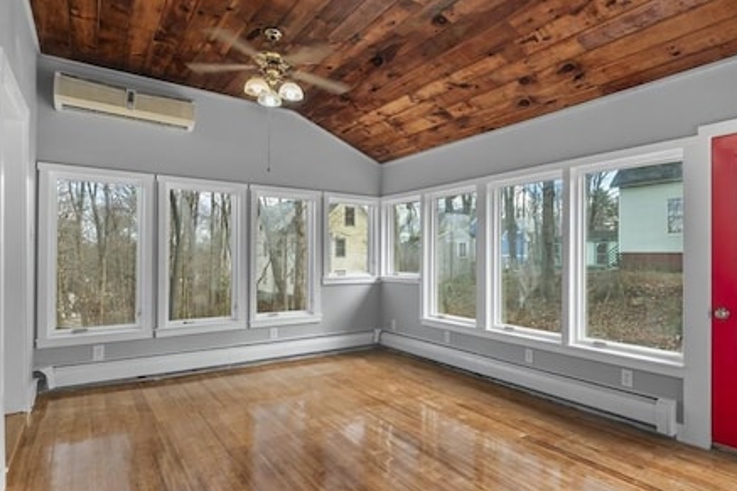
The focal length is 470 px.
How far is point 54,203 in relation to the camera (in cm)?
461

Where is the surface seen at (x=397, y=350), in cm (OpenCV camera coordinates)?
(40, 137, 604)

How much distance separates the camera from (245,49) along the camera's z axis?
161 inches

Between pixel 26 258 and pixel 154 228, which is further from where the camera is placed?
pixel 154 228

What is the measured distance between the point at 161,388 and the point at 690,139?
493cm

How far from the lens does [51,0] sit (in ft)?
11.8

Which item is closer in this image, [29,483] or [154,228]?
[29,483]

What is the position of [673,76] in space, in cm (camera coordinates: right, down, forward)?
(215, -119, 307)

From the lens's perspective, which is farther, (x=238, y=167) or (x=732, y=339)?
(x=238, y=167)

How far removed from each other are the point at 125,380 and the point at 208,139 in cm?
259

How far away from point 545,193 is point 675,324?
63.2 inches

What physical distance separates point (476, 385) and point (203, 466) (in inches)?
100

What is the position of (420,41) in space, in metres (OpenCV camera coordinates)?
(0.42, -1.58, 3.61)

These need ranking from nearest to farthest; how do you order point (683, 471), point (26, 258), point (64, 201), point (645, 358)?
point (683, 471), point (645, 358), point (26, 258), point (64, 201)

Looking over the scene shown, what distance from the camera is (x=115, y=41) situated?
4200 mm

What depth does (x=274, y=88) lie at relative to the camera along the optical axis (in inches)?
151

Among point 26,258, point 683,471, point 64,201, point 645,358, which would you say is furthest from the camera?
point 64,201

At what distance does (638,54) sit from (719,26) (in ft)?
1.60

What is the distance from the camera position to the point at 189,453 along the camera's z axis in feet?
10.3

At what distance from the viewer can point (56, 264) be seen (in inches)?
181

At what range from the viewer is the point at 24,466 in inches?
120

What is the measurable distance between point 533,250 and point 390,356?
2.32 metres

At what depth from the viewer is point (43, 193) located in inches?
178
